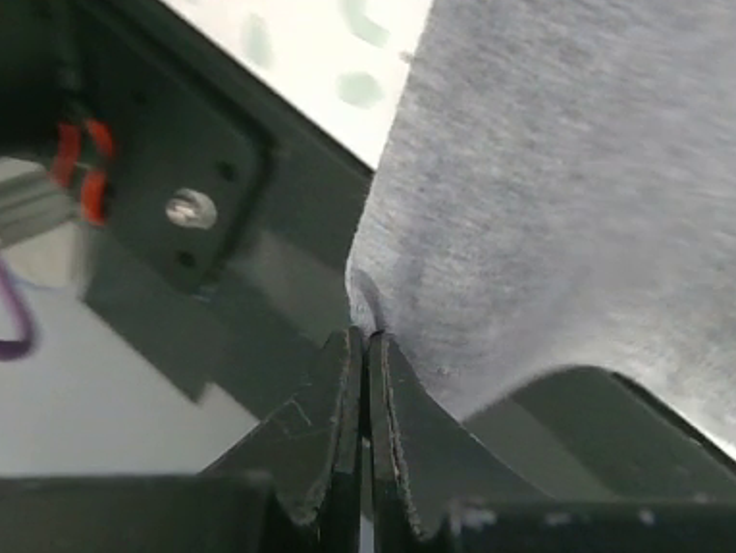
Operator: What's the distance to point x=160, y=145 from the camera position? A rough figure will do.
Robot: Roughly 10 inches
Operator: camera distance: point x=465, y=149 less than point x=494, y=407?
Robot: Yep
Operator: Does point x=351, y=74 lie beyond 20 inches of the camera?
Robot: Nope
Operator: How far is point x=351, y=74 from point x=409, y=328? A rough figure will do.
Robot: Roughly 4 inches
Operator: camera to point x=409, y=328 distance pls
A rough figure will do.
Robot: Roughly 7 inches
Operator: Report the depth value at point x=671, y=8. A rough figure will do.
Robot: Roughly 7 inches
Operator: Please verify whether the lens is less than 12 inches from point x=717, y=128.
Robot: Yep
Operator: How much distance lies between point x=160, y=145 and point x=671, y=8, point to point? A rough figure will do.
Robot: Roughly 6 inches
